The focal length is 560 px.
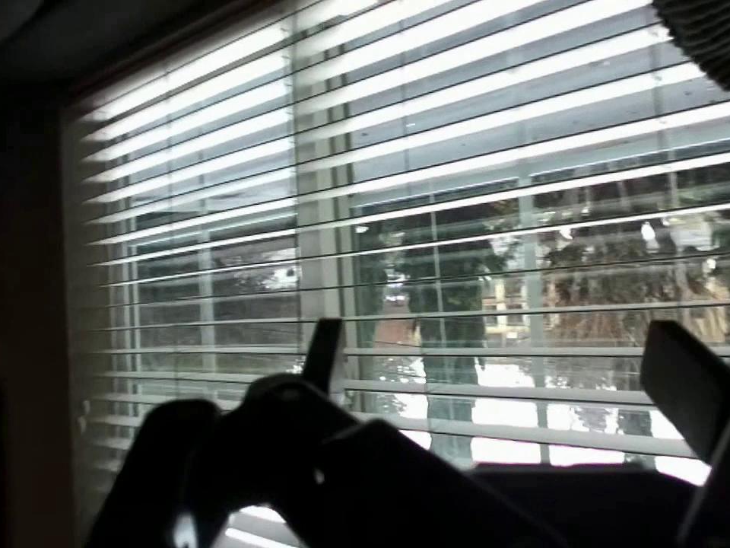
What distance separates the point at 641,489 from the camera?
8.8cm

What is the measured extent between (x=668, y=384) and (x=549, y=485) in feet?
0.241

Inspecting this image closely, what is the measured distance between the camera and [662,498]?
3.39 inches

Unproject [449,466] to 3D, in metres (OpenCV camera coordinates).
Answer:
(0.013, 0.030, 0.086)

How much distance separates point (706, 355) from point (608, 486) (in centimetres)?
6.0

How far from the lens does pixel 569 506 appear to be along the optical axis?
85 mm

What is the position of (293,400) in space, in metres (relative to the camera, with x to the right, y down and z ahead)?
(-0.014, 0.025, 0.112)

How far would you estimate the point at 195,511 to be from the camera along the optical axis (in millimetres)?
85

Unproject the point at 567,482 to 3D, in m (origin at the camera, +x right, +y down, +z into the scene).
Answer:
(0.033, 0.034, 0.090)

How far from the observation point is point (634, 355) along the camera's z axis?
0.516m

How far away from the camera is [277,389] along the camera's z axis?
4.52 inches

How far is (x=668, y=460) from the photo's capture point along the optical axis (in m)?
0.496

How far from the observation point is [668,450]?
1.619 feet

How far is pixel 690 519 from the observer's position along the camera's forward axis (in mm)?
72
